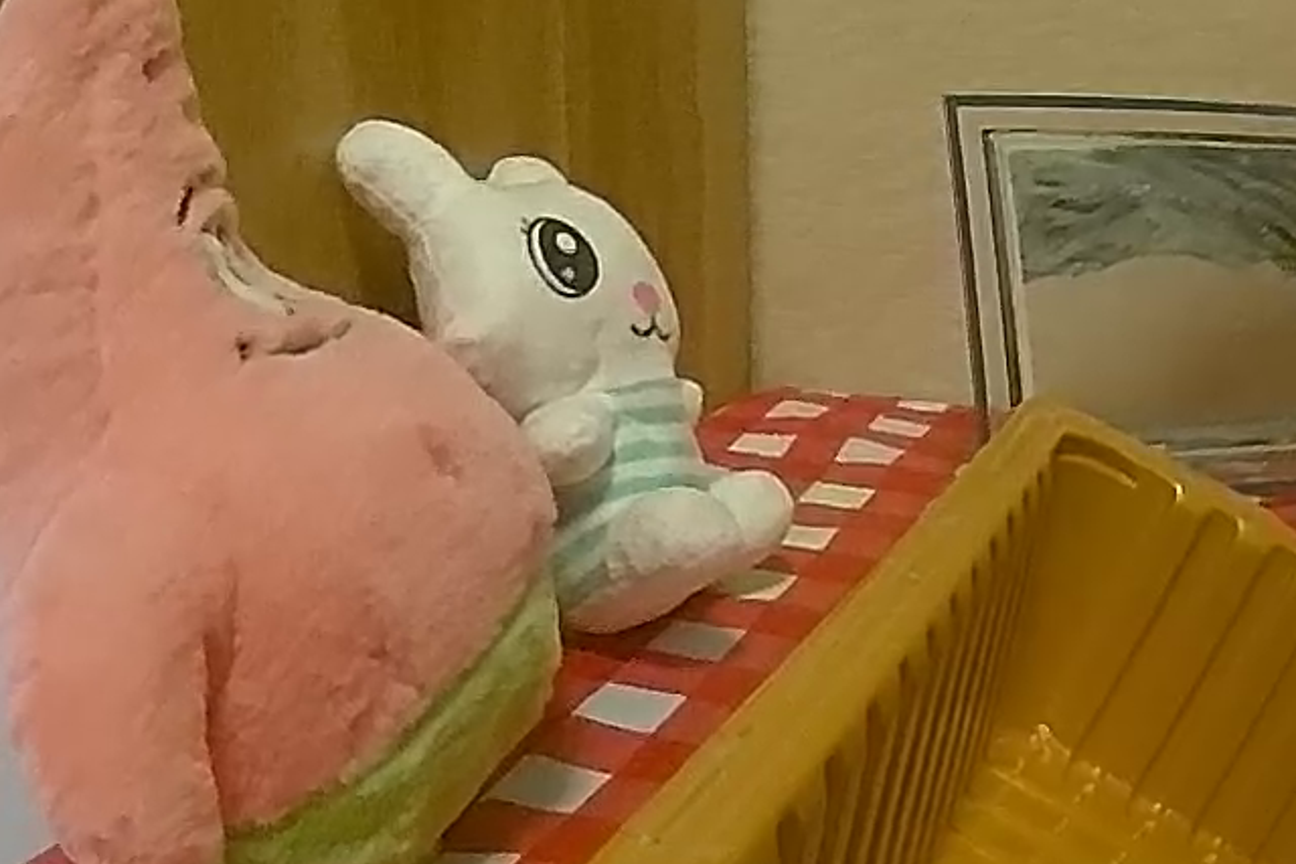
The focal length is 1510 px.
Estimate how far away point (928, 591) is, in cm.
21.9
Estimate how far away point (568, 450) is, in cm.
47.3
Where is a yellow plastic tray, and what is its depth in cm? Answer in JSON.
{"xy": [1135, 806], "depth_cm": 32.6}
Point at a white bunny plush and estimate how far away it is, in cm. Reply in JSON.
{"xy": [537, 286], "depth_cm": 47.0}
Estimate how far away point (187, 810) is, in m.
0.285
